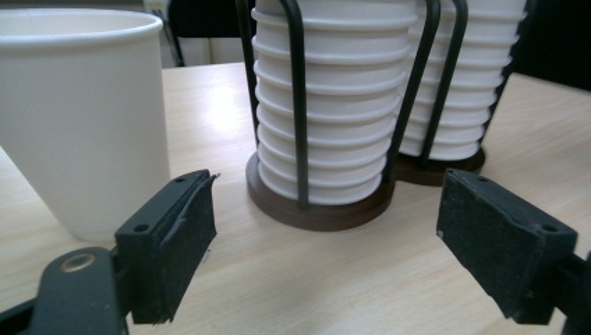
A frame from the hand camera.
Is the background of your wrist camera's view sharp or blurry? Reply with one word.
Blurry

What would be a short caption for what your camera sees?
Gripper facing paper cups on a table

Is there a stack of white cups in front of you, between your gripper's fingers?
Yes, there is.

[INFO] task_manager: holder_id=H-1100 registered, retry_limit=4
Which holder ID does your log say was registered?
The log says holder H-1100 was registered.

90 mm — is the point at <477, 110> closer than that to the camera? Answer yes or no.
No

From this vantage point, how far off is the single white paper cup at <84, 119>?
130 mm

